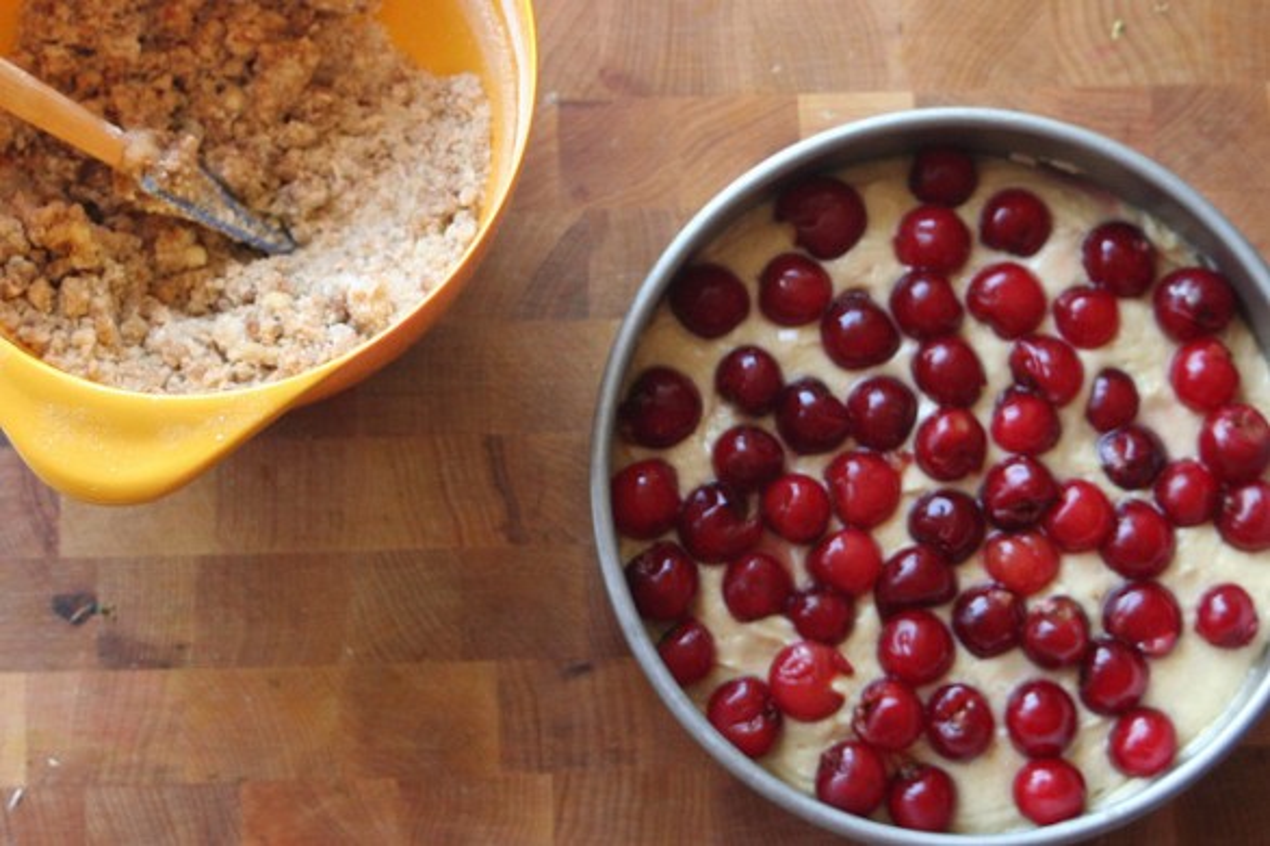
<question>The red cherry near 822,215: how wide? Round it. Write numbers in words.</question>
<answer>two centimetres</answer>
<question>Guess how far the red cherry near 822,215 is from the lens. Round it. Write numbers in words.</question>
<answer>sixty-six centimetres</answer>
